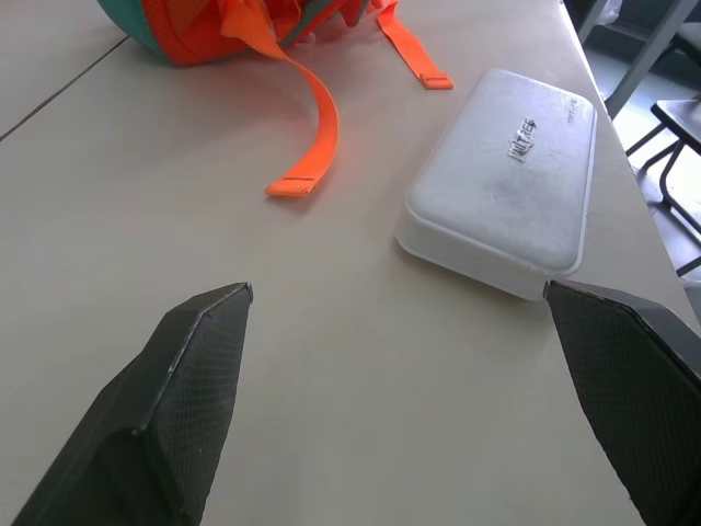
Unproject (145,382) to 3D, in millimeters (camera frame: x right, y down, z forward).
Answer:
(-29, 17, 61)

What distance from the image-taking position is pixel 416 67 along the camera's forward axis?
35.2 centimetres

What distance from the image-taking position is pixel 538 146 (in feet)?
0.804

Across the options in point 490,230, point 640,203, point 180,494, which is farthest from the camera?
point 640,203

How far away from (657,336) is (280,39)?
309 mm

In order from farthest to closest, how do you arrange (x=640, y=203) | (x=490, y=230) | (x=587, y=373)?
(x=640, y=203)
(x=490, y=230)
(x=587, y=373)

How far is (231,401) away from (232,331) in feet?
0.046

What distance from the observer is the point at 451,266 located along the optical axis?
8.22 inches

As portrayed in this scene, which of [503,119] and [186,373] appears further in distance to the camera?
[503,119]

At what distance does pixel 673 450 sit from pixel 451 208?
0.148 metres

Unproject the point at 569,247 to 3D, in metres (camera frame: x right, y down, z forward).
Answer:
(0.100, -0.008, 0.196)

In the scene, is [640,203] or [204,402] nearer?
[204,402]

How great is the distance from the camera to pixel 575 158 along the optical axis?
0.243 meters

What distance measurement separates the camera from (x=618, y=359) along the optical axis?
74 mm

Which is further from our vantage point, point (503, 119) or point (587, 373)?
point (503, 119)

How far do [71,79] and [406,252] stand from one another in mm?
254

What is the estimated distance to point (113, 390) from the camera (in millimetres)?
61

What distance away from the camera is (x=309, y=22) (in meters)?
0.303

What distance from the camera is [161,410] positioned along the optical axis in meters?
0.058

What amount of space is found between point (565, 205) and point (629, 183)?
5.08 inches

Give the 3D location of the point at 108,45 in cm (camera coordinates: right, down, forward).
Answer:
(-17.7, -16.1, 31.3)

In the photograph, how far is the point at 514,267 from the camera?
0.195 meters

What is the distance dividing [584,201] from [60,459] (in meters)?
0.236
